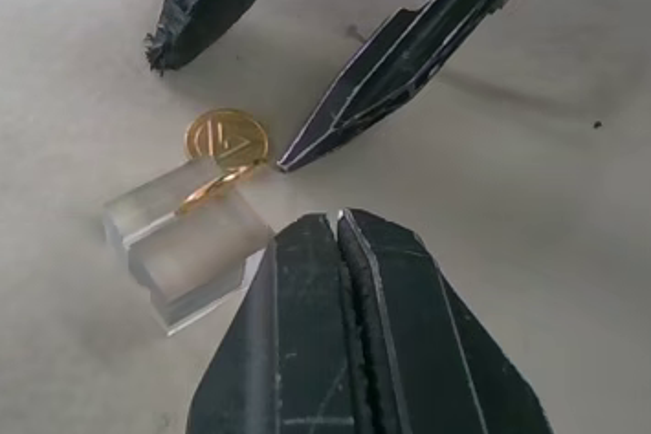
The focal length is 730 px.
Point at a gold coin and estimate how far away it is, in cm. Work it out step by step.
Location: (224, 136)
Endpoints: (186, 139), (268, 139)
Span in pixels = 268 - 186 = 82 px
True span ≈ 2.2 cm
Distance = focal length · true span / span in pixels = 730 · 2.2 / 82 = 19.6 cm
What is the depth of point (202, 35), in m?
0.203
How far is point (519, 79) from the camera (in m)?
0.219
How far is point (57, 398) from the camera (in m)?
0.153
